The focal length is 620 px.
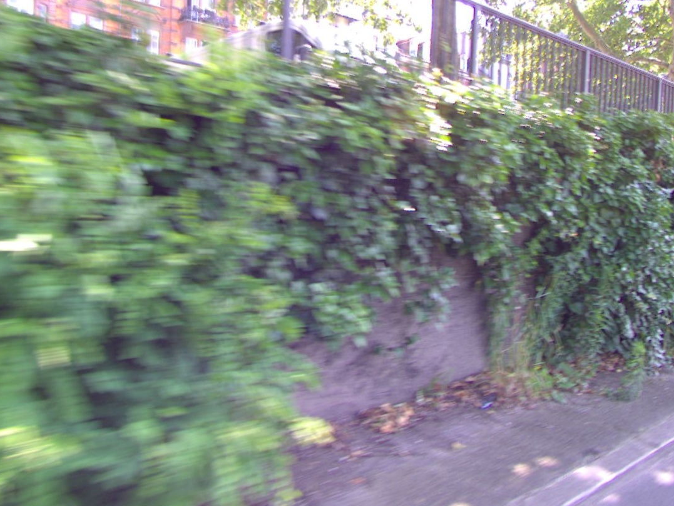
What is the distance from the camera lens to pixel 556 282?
5482 millimetres

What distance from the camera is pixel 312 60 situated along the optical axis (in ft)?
11.1

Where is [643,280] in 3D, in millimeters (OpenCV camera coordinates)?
(2707, 221, 5775)

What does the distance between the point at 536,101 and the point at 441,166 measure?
1.76 metres

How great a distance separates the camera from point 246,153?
264 centimetres

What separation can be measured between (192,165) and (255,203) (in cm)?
31

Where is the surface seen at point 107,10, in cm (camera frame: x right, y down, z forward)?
(-87, -88, 225)

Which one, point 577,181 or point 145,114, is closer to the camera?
point 145,114

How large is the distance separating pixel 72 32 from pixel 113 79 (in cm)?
24

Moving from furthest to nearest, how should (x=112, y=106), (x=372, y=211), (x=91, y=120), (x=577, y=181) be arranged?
1. (x=577, y=181)
2. (x=372, y=211)
3. (x=112, y=106)
4. (x=91, y=120)

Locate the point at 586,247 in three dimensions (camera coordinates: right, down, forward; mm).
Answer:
(2025, -53, 5260)

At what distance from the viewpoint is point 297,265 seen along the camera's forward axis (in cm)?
312

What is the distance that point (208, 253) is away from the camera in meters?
2.44

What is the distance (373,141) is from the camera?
300cm

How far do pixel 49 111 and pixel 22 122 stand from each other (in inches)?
5.9

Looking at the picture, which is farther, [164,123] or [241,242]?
[164,123]

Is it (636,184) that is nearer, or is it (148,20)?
(148,20)

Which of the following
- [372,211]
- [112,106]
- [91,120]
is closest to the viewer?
[91,120]

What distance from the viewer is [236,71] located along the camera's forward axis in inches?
107

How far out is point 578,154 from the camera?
15.8 feet

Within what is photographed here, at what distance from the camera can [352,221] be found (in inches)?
127

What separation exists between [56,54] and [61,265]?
0.83 m

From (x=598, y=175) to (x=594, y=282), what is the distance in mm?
872
